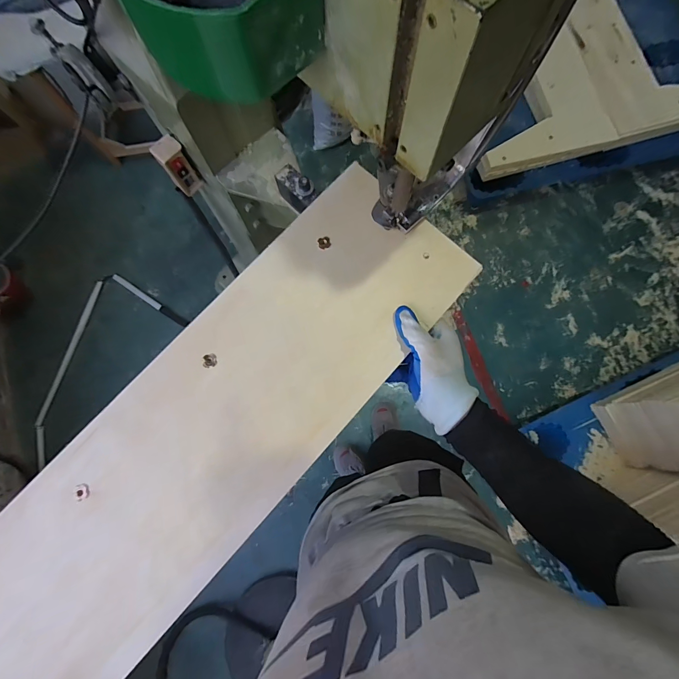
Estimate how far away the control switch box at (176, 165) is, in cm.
69.5
